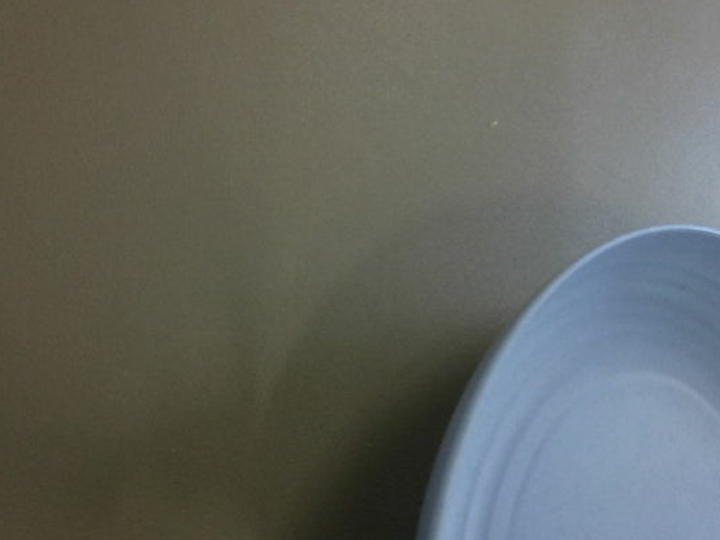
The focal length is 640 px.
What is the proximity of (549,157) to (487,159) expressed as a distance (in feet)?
0.091

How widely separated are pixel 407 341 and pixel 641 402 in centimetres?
8.8

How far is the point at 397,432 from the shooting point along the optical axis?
19.0 centimetres

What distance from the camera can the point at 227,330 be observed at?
0.581 feet

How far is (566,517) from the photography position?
19.8 cm

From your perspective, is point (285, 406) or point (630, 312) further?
point (630, 312)

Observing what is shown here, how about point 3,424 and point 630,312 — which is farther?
point 630,312

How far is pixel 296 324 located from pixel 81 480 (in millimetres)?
68

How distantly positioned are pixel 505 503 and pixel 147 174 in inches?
5.50

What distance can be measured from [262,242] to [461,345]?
0.237 feet

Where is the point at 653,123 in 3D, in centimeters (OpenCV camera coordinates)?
(12.1, -6.0, 26.2)

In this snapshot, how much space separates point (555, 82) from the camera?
0.801ft

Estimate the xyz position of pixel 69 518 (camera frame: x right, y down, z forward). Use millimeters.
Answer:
(-70, 60, 153)

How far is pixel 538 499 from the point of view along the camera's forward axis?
193mm

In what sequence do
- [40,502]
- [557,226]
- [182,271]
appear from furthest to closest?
[557,226]
[182,271]
[40,502]

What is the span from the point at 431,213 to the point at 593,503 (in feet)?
0.354

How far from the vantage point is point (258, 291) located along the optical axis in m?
0.183

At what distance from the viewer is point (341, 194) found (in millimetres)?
199

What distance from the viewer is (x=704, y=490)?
0.740 ft

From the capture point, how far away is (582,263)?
7.64 inches

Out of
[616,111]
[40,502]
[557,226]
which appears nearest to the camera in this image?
[40,502]

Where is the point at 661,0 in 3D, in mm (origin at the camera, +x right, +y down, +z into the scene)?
(132, -118, 279)
